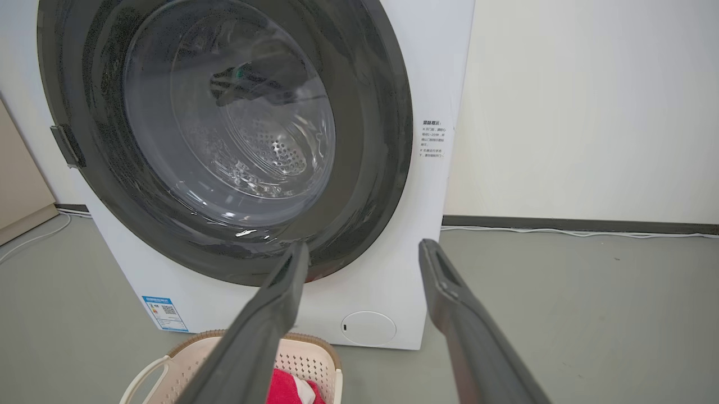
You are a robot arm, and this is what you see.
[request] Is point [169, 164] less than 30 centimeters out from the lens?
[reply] no
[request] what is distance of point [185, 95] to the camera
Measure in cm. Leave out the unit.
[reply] 41.1
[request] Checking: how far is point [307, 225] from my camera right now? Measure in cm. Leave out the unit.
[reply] 43.9
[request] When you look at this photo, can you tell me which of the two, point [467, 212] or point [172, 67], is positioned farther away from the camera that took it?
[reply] point [467, 212]
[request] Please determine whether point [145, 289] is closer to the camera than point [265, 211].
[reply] no
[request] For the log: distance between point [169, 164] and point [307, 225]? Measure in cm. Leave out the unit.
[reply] 25.9
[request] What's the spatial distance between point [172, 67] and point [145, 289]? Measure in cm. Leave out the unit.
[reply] 49.4
